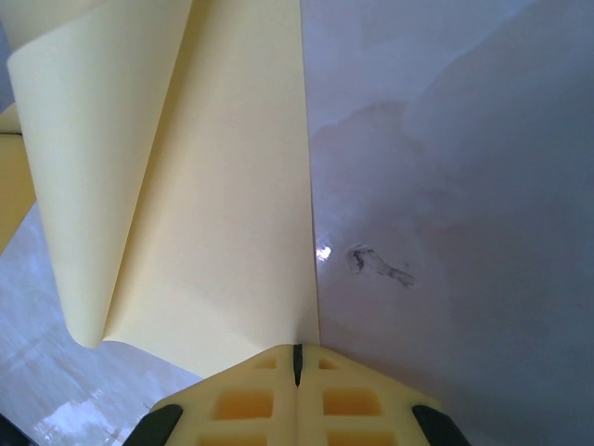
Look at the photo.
Please report the distance between the lens and the point at (511, 260). Tell me briefly.
Answer:
It's about 2.4 inches away.
Need depth of the point at (303, 126) from the camera. Tell me briefly.
Answer:
It's roughly 2.8 inches from the lens.
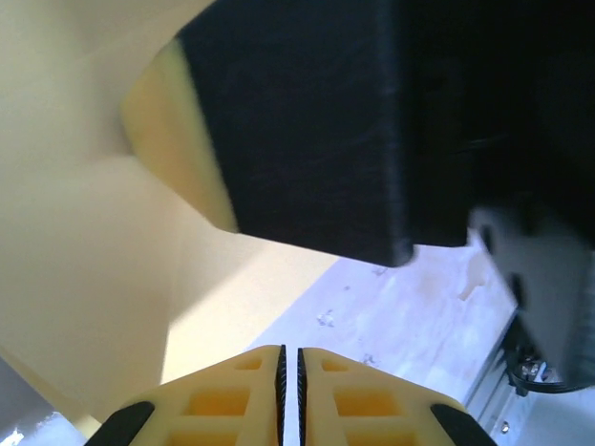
Please report the distance between the lens and the point at (242, 319). Tell me briefly.
Answer:
It's about 4.8 inches away.
Need depth of the point at (213, 240) from the camera. Tell me briefly.
Answer:
It's roughly 4.4 inches from the lens.
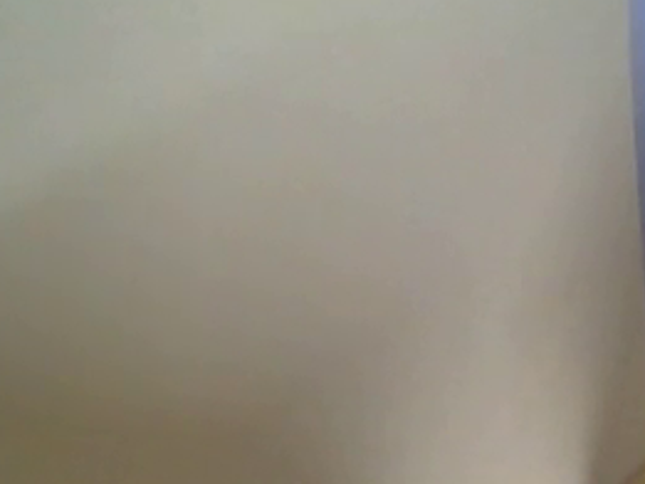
Please report the distance between the lens and the point at (399, 465). Tell me briefly.
Answer:
It's about 3.6 inches away.
Need depth of the point at (35, 139) from the camera. Tell me briefly.
Answer:
It's roughly 2.8 inches from the lens.
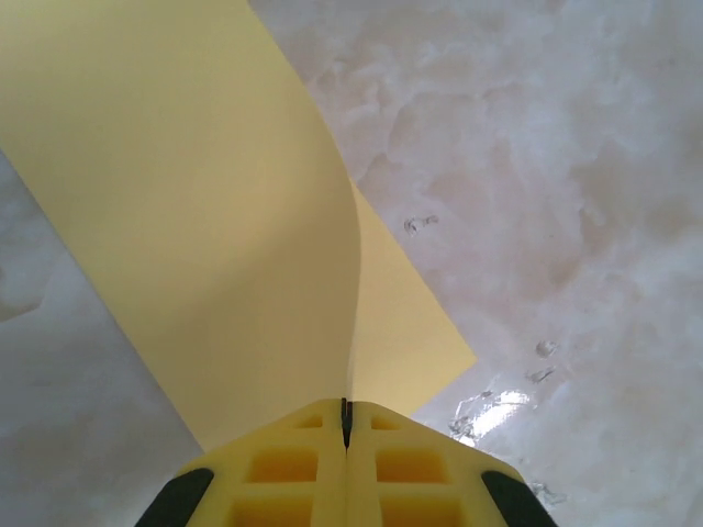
Please report the distance between the lens and the point at (42, 30). Tell me briefly.
Answer:
It's about 6.2 inches away.
Need depth of the point at (682, 113) from the camera. Tell me briefly.
Answer:
It's roughly 7.7 inches from the lens.
